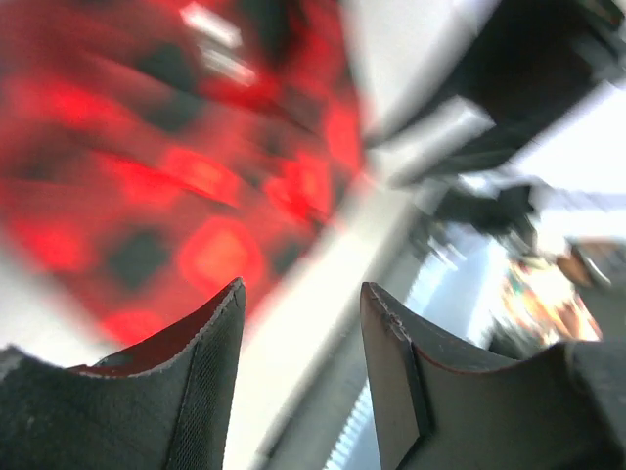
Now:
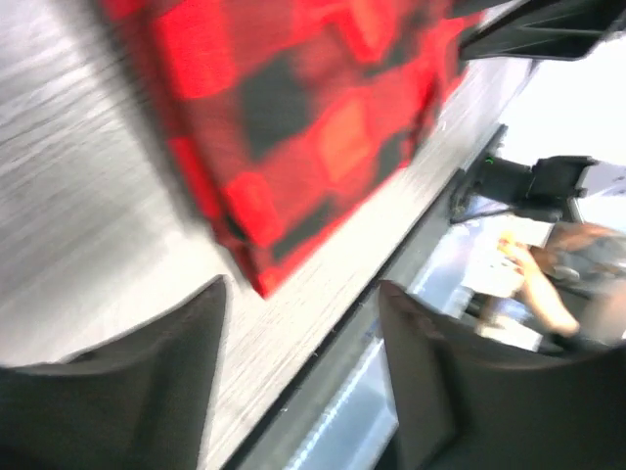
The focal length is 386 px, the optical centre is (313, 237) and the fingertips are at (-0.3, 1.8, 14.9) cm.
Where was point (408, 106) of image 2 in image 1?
[285, 214]
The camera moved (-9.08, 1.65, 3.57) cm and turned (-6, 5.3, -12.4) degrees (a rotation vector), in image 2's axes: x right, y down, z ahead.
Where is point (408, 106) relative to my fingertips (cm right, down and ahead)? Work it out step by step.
In image 1: (285, 214)
Lens distortion: small
With the camera's turn undone = (285, 214) rotated by (6, -5.3, 12.4) degrees = (259, 163)
Disparity in x = 259 - 408 = -149 px
Pixels from centre = 259 - 313 = -54 px
Depth = (focal length * move right - pixels from centre * move ahead) / disparity = (386 * (-9.08) - (-54) * 3.57) / (-149) = (-3504.88 - (-192.78)) / (-149) = -3312.1 / (-149) = 22.2 cm
Right of the camera = (x - centre x) * depth / focal length = (408 - 313) * 22.2 / 386 = 5.5 cm
Down from the camera = (y - centre y) * depth / focal length = (106 - 237) * 22.2 / 386 = -7.5 cm
From the fingertips = (right, down, depth) - fingertips = (5.5, -7.5, 22.2) - (-0.3, 1.8, 14.9) = (5.8, -9.3, 7.3) cm
Would the fingertips close on that exact spot? no
